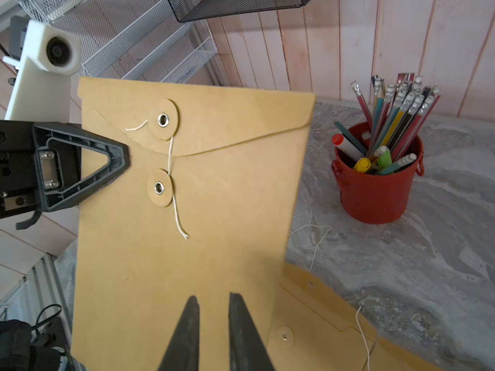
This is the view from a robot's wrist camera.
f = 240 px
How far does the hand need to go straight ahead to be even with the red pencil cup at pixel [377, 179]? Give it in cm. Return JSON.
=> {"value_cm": 20.6}
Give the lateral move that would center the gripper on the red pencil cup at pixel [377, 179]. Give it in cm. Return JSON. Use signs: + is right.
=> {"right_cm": 20.2}
